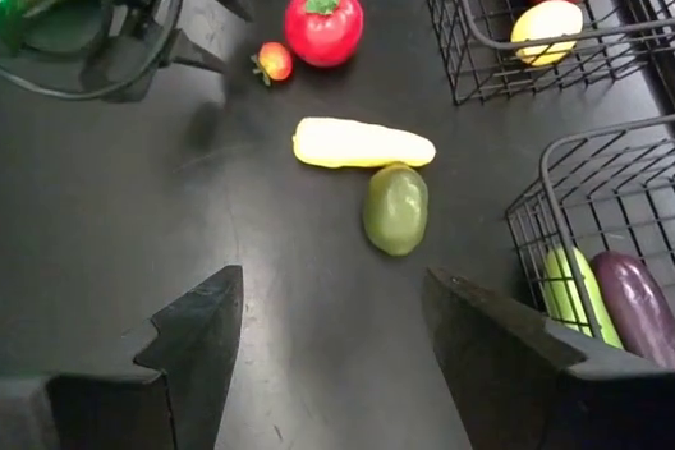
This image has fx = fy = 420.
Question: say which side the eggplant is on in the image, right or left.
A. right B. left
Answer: A

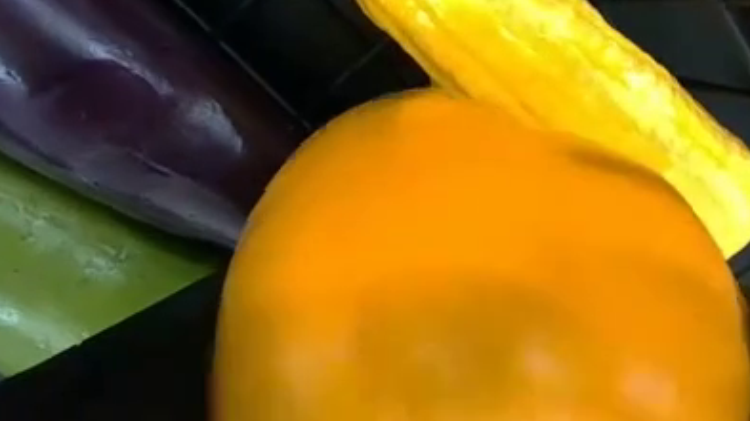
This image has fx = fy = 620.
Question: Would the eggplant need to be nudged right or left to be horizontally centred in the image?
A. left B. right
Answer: B

